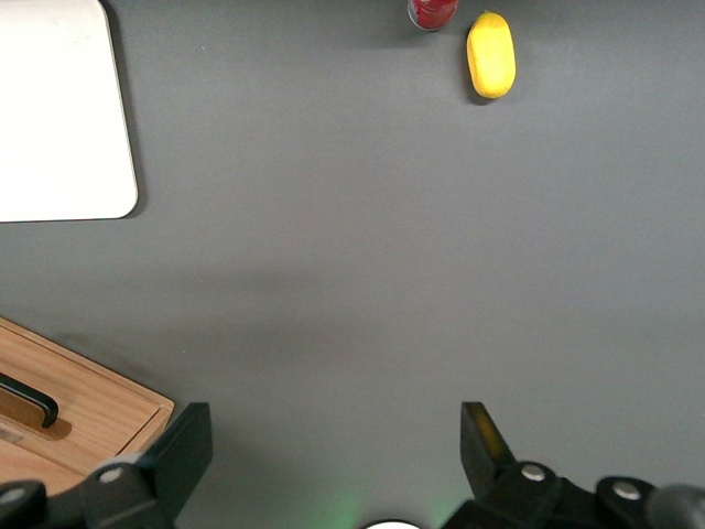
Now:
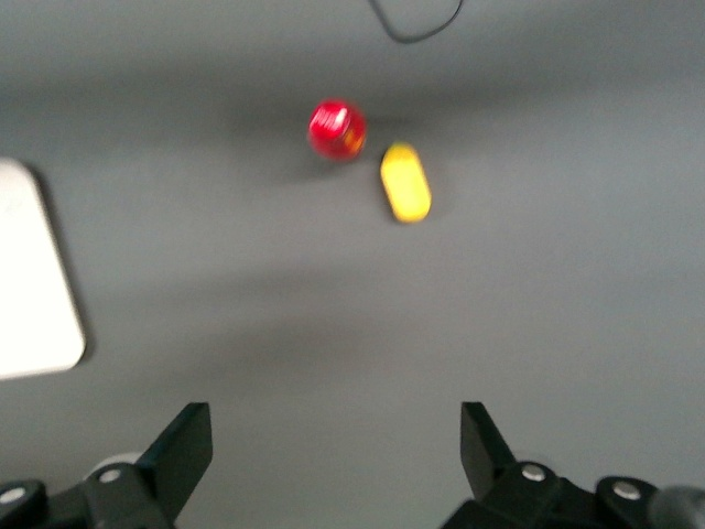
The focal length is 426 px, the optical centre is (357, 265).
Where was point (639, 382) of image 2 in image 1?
[687, 301]
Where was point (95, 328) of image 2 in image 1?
[149, 185]
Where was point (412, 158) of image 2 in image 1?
[502, 27]
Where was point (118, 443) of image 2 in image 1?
[159, 304]
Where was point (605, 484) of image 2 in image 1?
on the gripper
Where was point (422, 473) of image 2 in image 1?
[457, 369]
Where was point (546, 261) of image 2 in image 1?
[617, 162]
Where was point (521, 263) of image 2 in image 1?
[591, 161]
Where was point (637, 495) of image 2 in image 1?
on the gripper
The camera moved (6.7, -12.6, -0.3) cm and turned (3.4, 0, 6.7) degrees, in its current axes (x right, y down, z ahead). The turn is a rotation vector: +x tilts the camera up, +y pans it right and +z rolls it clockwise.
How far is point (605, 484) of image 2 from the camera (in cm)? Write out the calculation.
In image 1: it moves with the camera, so can't triangulate
Depth ≈ 9.1 cm
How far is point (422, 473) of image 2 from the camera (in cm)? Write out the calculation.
In image 1: (457, 369)
Lens distortion: small
With the camera's turn undone = (457, 369) rotated by (-3.4, 0, -6.7) degrees = (472, 383)
Disparity in y = 383 − 473 = -90 px
Pixels from centre = 383 − 265 = 118 px
Depth = (focal length × move down − pixels from centre × move ahead) ÷ disparity = (426 × (-12.6) − 118 × (-0.3)) ÷ (-90) = (-5367.6 − (-35.4)) ÷ (-90) = -5332.2 ÷ (-90) = 59.2 cm
